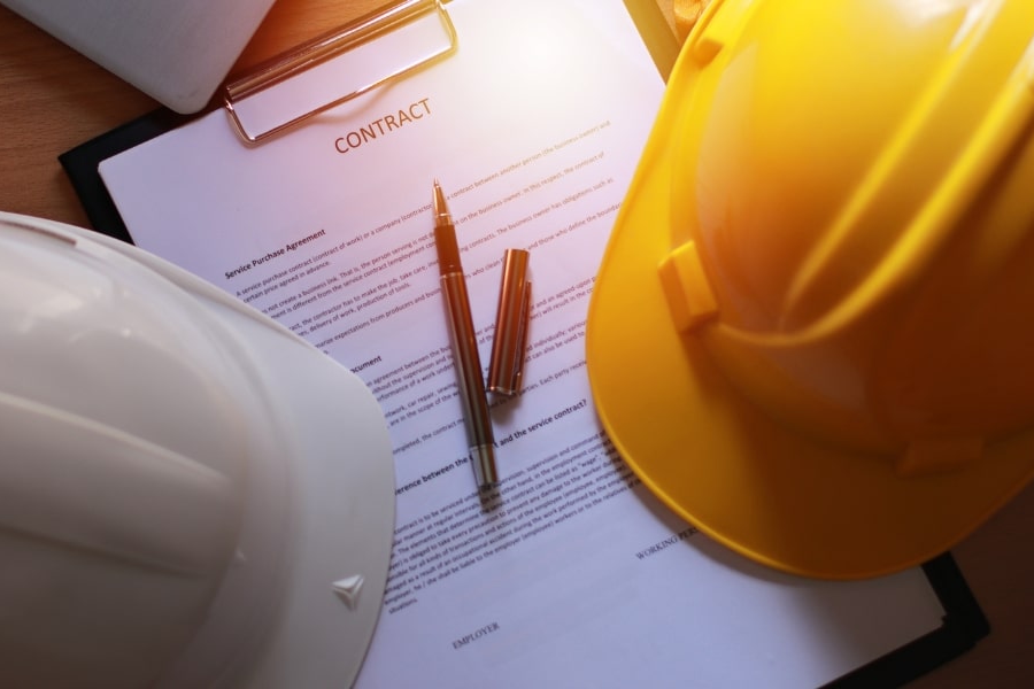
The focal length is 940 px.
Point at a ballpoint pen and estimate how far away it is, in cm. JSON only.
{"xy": [464, 343], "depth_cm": 37.2}
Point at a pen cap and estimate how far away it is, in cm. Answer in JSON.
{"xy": [510, 325], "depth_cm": 37.3}
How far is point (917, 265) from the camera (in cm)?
24.9
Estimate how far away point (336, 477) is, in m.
0.366
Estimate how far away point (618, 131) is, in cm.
38.5
